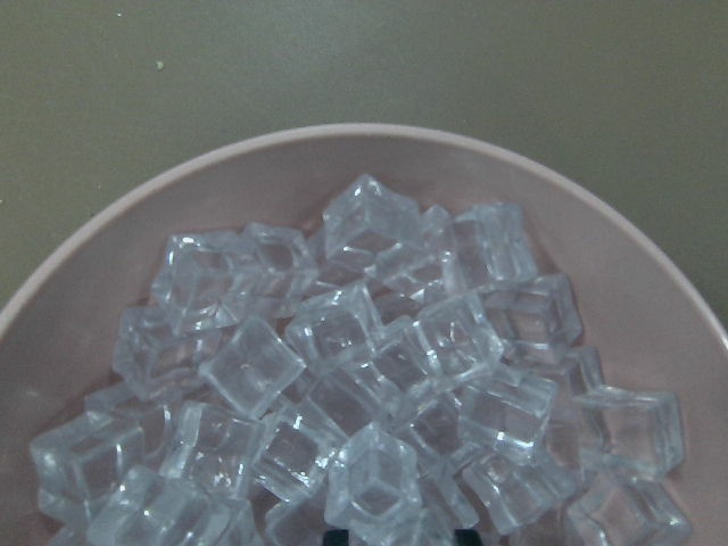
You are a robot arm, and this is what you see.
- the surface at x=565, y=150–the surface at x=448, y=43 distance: 8.2cm
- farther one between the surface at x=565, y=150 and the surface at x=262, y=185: the surface at x=565, y=150
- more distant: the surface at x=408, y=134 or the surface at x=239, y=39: the surface at x=239, y=39
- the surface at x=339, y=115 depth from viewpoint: 25.5cm
